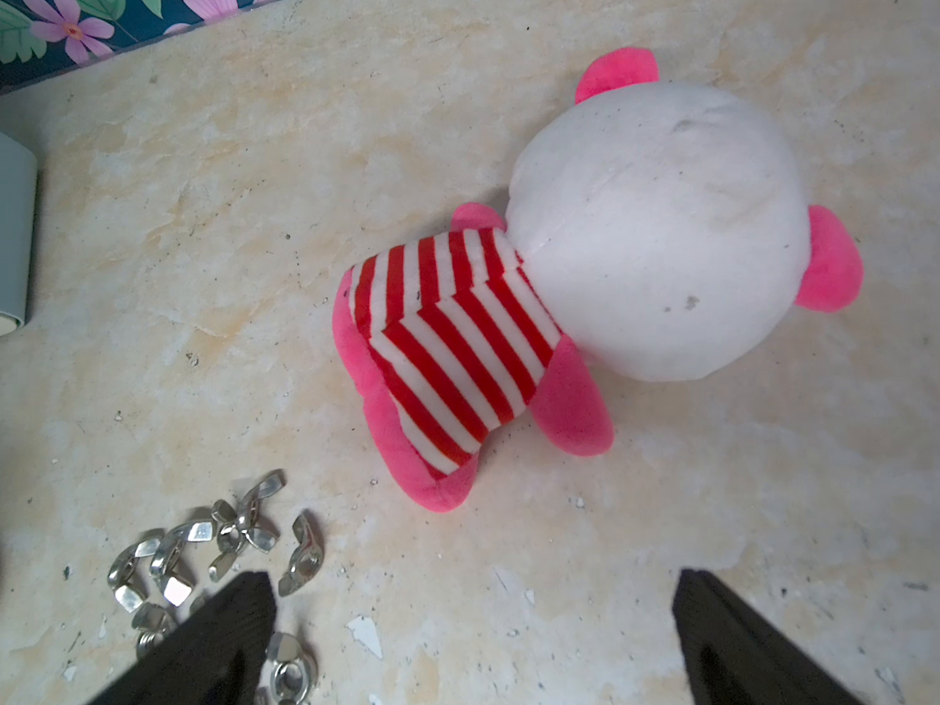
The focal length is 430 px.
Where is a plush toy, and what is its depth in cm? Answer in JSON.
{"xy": [660, 247], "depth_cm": 13.8}
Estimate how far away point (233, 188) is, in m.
0.284
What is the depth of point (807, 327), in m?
0.195
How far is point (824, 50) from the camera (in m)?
0.231
